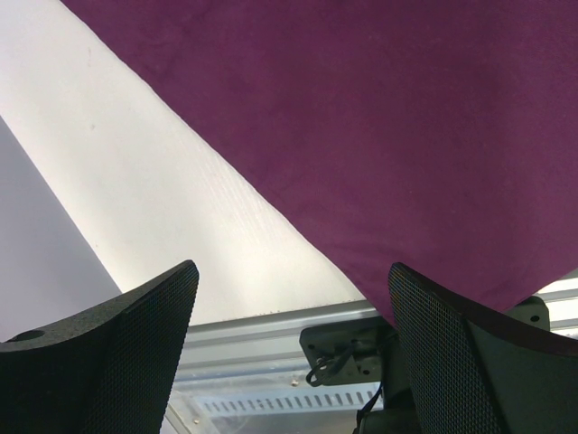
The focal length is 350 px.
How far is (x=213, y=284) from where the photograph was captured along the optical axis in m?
0.32

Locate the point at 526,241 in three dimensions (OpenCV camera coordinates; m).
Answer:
(0.161, 0.015, 0.243)

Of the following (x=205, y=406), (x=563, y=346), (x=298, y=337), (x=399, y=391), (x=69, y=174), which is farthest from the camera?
(x=205, y=406)

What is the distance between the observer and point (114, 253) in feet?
1.05

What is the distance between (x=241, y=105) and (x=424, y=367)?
188mm

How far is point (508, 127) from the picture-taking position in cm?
21.0

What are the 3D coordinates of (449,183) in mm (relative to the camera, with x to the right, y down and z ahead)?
(103, -24, 234)

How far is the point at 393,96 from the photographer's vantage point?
213mm

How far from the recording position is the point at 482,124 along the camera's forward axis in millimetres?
212

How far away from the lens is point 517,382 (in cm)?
6.3

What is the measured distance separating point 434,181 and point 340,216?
0.226 ft

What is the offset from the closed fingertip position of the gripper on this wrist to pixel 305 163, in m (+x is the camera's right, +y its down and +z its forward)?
(0.008, -0.059, 0.094)

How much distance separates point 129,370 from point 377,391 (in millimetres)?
287

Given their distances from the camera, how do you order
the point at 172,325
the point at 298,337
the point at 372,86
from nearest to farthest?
the point at 172,325 → the point at 372,86 → the point at 298,337

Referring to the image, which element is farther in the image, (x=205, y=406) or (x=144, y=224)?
(x=205, y=406)

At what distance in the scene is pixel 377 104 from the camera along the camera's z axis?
0.712 feet

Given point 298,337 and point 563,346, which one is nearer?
point 563,346

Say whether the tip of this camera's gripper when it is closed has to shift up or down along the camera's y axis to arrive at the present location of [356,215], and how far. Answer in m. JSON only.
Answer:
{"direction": "up", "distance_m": 0.023}

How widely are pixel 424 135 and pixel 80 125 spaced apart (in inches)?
9.67

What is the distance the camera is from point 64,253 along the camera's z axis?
0.34 metres

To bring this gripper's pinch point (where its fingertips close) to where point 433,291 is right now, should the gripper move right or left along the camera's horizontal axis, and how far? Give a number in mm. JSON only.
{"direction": "right", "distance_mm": 43}

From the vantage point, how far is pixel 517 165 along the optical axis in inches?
8.66

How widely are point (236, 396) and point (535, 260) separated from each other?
31.8 cm

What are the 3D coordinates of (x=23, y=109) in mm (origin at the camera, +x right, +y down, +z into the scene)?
(-205, -83, 263)

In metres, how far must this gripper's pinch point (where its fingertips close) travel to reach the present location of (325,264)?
0.14

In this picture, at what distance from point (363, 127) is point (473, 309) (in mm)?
157
